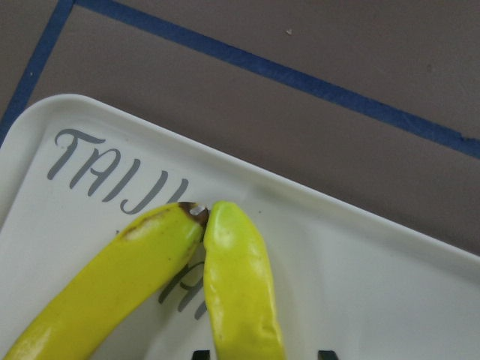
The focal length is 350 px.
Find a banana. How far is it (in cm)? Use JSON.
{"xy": [145, 255], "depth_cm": 15.7}
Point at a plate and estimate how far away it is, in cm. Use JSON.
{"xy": [370, 289], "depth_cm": 17.7}
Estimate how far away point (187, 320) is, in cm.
18.0
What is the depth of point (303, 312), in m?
0.178
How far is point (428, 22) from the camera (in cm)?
19.1
